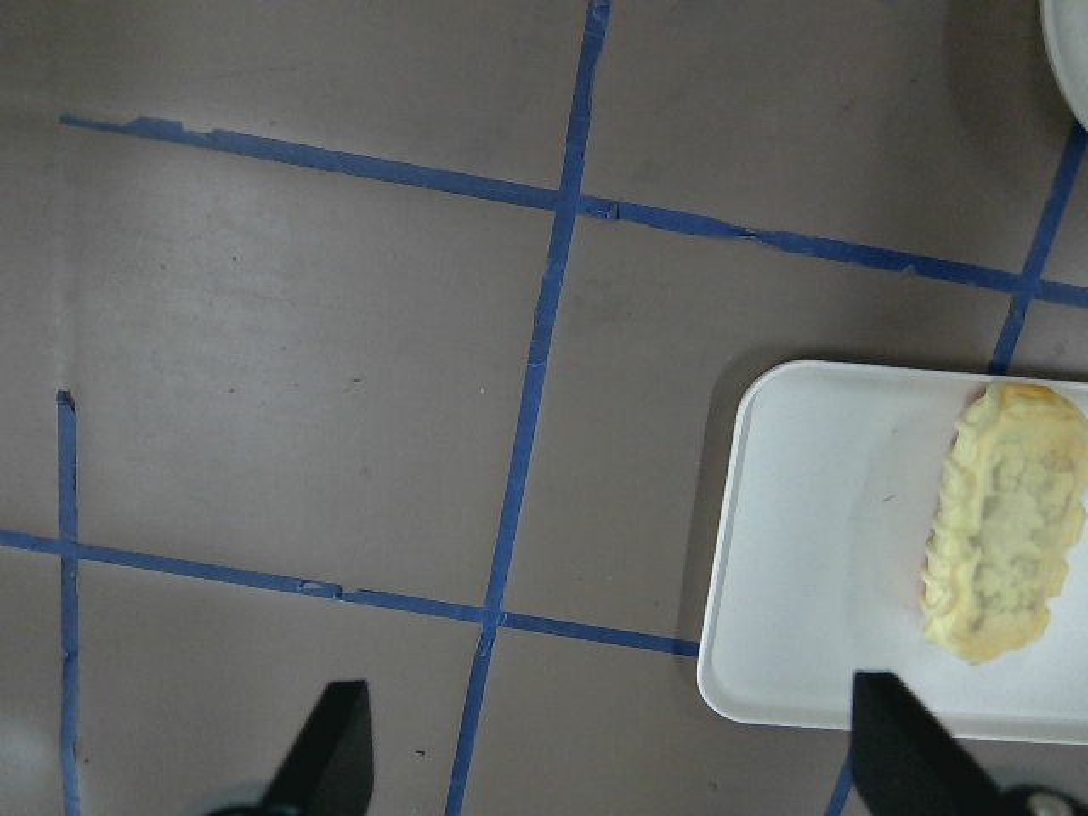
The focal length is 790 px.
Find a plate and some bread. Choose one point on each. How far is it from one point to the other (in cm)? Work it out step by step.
Plate: at (840, 442), depth ~ 42.4 cm
Bread: at (1010, 517), depth ~ 39.0 cm
Offset in the image plane ~ 8.0 cm
Depth offset = 42.4 - 39.0 = 3.4 cm
Distance = sqrt(offset in the image plane**2 + depth offset**2) = sqrt(8.0**2 + 3.4**2) = 8.7 cm
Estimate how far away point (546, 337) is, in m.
0.411
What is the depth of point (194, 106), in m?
0.377
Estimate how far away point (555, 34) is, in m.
0.367
